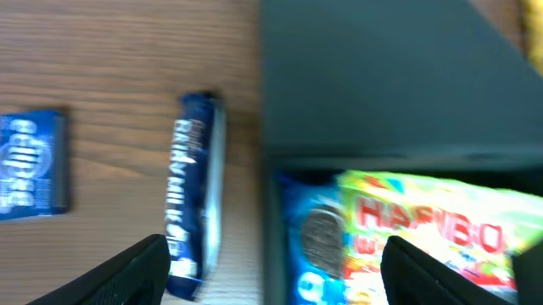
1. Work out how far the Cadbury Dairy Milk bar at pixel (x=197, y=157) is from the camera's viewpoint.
197 mm
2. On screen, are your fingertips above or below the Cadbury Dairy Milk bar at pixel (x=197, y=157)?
below
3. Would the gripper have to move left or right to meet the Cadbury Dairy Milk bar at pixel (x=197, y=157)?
left
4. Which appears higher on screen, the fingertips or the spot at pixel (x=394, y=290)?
the fingertips
